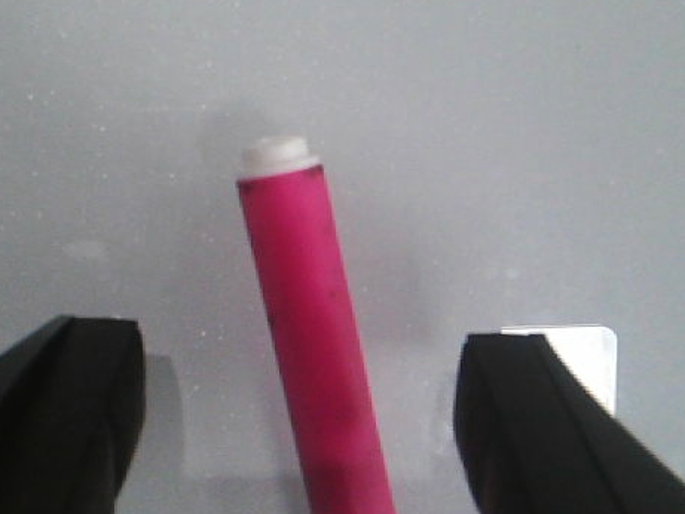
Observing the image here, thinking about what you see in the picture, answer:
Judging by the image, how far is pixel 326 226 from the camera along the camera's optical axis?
4.95 inches

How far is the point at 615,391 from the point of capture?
0.152 metres

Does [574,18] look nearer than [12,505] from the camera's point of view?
No

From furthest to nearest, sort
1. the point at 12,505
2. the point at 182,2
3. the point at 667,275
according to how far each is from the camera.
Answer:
the point at 667,275 → the point at 182,2 → the point at 12,505

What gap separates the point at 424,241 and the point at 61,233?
0.068 m

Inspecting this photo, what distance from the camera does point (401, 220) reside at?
141mm

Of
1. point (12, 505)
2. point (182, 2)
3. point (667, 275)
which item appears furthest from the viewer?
point (667, 275)

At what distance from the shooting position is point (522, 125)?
0.464 feet

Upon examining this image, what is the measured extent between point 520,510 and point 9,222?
0.327 ft

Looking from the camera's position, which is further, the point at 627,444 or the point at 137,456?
the point at 137,456

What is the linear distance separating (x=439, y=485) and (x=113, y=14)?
110 mm

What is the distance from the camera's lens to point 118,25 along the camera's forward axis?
0.129 meters

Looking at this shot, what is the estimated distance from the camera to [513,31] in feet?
0.455

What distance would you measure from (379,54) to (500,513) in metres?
0.083

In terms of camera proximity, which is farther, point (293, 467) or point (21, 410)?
point (293, 467)

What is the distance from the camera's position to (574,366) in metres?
0.150

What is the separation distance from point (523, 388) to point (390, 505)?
51 mm

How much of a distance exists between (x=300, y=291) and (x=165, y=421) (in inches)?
1.58

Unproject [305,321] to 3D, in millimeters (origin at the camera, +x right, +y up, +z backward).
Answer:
(-6, -11, -126)

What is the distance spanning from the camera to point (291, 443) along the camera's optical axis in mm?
145

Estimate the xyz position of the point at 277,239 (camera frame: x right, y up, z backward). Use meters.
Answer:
(-0.011, 0.003, -0.123)

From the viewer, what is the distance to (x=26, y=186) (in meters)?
0.131

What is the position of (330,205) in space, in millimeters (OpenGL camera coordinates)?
(-2, 9, -129)
